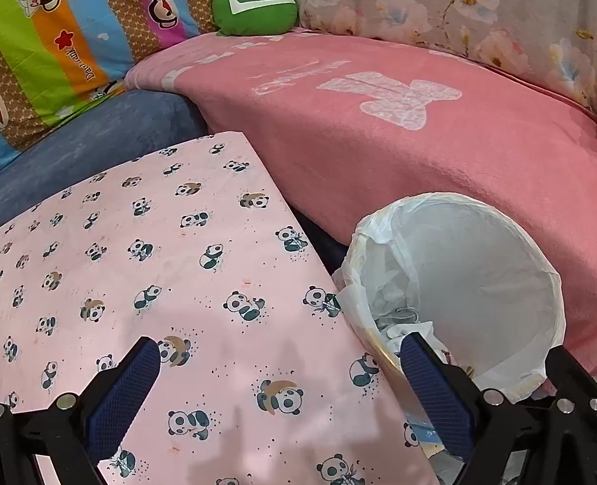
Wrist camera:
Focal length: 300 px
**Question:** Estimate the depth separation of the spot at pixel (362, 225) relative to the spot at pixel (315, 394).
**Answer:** 8.9cm

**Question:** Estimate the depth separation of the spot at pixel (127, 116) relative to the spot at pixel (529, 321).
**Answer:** 38.6cm

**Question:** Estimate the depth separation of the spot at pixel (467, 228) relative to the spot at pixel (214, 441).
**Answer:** 15.8cm

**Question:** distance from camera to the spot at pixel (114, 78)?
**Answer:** 79.0cm

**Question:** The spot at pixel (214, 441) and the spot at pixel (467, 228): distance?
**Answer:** 36.0cm

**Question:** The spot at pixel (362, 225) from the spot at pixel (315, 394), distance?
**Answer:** 16.5cm

